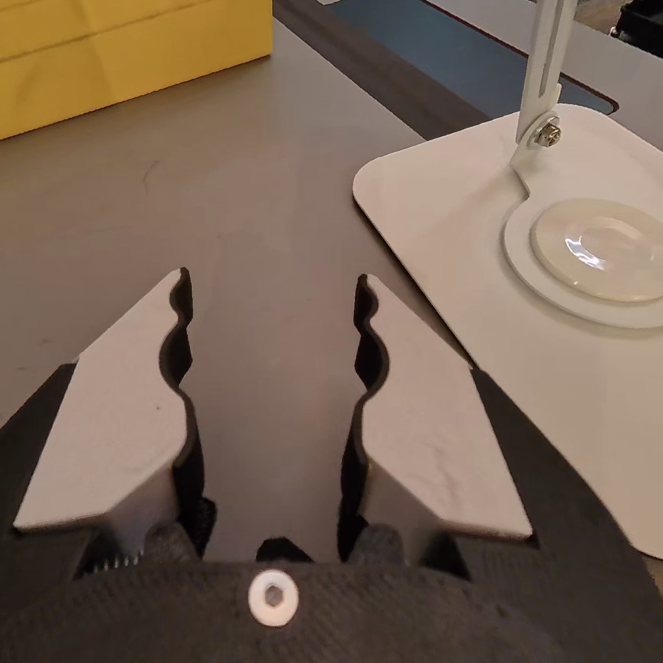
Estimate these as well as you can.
Of the point at [201, 432] and the point at [209, 193], which one is farther from the camera? Format: JSON Answer: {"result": "point at [209, 193]"}
Give me the depth of the point at [164, 424]. In cm, please. No need to be exact. Format: JSON Answer: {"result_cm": 7}
Report the point-to-point distance between the point at [560, 144] and the point at [551, 308]. In cm, please. No need to be exact. Format: JSON Answer: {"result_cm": 12}
depth check: the point at [551, 308] beyond the point at [650, 544]? Format: JSON Answer: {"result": true}
How far back from the lens is the point at [560, 144]? In cm, please. No need to be exact. Format: JSON Answer: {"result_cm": 26}
what is distance of the point at [594, 288] to the camera
In cm, please. No need to be exact. Format: JSON Answer: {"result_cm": 20}
